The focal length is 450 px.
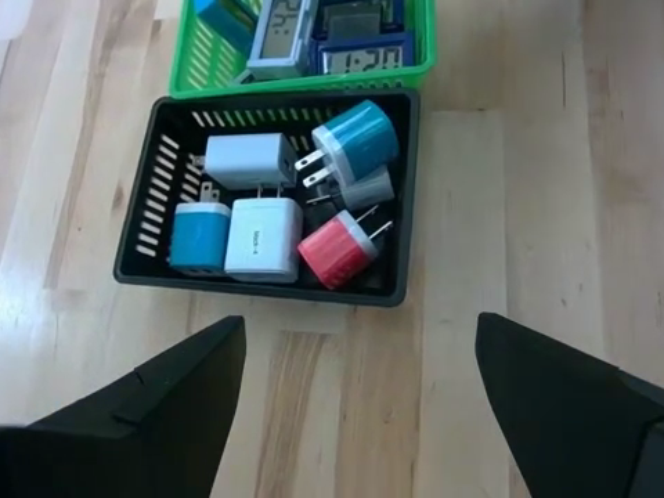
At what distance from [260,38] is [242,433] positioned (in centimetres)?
24.3

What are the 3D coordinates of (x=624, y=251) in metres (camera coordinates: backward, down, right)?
(-0.237, 0.001, 0.153)

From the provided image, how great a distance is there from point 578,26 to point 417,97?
0.440ft

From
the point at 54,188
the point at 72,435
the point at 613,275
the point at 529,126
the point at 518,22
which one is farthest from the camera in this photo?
the point at 54,188

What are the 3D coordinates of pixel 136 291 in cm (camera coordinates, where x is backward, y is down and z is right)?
(-29.2, 2.8, -12.9)

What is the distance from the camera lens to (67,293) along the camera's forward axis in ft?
0.99

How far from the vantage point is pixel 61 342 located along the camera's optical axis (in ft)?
0.96

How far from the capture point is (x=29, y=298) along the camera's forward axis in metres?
0.31

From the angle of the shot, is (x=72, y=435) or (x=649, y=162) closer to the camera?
(x=72, y=435)

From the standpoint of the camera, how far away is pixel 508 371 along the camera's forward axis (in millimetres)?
91

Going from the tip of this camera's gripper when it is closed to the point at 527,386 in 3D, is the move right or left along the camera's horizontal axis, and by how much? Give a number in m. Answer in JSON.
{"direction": "right", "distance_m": 0.029}

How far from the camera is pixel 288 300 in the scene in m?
0.27

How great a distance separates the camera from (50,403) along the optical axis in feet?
0.93

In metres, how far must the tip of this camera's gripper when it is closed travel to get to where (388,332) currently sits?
0.15

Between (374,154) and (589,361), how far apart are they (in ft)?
0.53

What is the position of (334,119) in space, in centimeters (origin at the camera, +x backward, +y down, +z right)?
(-22.7, -6.5, 0.1)

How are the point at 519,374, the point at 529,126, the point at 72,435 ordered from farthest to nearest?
the point at 529,126 → the point at 519,374 → the point at 72,435

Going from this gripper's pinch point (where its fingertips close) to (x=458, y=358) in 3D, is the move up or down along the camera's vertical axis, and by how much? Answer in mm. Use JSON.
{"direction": "down", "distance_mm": 39}

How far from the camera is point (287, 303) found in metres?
0.27

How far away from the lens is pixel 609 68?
265 millimetres

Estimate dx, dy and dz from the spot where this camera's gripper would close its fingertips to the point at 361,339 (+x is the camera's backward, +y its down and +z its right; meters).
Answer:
(-0.143, 0.031, 0.009)

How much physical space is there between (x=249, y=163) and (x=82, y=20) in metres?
0.25

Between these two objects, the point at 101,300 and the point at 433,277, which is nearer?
the point at 433,277

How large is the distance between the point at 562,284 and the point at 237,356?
0.656 feet

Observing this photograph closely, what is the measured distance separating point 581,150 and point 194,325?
251 mm

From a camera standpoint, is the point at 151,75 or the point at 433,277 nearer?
the point at 433,277

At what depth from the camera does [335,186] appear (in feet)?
0.82
